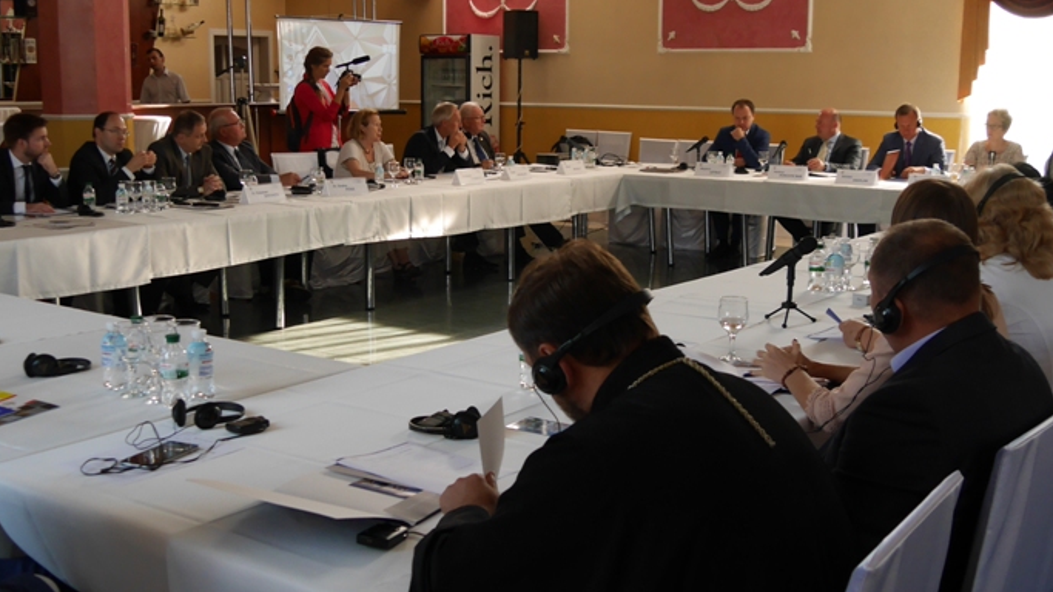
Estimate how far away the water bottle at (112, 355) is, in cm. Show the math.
Edge pixels: (114, 320), (112, 389)
True size ~ 17.7 cm
Size in pixels = sqrt((114 - 112)**2 + (389 - 320)**2) = 69 px
Focal length ~ 1210 px
Distance = focal length * true size / size in pixels = 1210 * 17.7 / 69 = 310.4 cm
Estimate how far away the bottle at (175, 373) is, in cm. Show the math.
Edge pixels: (173, 331), (173, 404)
True size ~ 17.9 cm
Size in pixels = 404 - 331 = 73 px
Distance = focal length * true size / size in pixels = 1210 * 17.9 / 73 = 296.7 cm
